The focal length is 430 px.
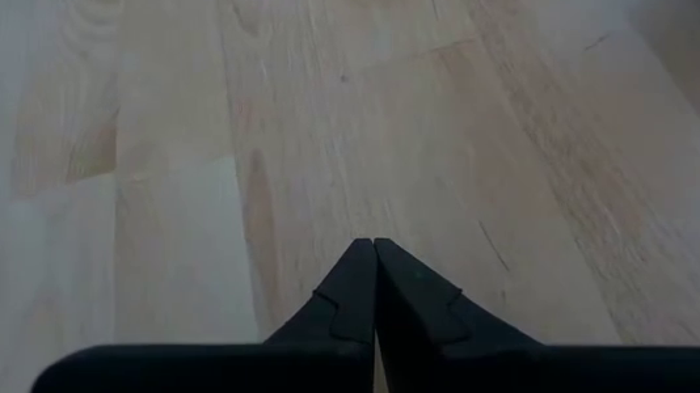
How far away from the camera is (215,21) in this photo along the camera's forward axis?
0.161m

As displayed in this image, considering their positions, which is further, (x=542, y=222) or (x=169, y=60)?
(x=169, y=60)

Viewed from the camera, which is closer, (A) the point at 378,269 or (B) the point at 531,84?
(A) the point at 378,269

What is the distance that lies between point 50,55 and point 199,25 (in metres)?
0.067

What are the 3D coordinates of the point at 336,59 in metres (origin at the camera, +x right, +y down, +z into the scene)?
(-0.005, -0.047, 0.145)

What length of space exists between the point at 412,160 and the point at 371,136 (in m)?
0.015

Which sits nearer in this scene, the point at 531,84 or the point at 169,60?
the point at 531,84

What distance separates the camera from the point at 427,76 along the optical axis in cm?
13.6

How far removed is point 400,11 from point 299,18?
0.037 m

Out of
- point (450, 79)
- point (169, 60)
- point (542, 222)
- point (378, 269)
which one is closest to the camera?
point (378, 269)

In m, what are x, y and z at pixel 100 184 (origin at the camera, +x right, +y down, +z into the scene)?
(-0.086, -0.004, 0.142)

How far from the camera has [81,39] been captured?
17.0cm

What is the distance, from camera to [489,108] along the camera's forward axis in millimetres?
129

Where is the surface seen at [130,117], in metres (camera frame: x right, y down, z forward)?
(-0.080, -0.029, 0.150)

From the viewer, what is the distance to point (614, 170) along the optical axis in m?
0.116

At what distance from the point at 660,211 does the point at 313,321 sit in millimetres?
97

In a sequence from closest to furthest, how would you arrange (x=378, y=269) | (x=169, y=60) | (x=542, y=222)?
1. (x=378, y=269)
2. (x=542, y=222)
3. (x=169, y=60)

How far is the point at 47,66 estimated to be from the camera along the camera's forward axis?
0.168 metres

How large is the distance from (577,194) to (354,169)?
61 millimetres

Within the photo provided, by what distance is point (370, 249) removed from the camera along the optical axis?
0.097 metres

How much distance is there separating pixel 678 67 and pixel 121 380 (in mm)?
153

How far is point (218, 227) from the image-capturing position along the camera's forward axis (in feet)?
0.423

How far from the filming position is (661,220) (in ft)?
0.360
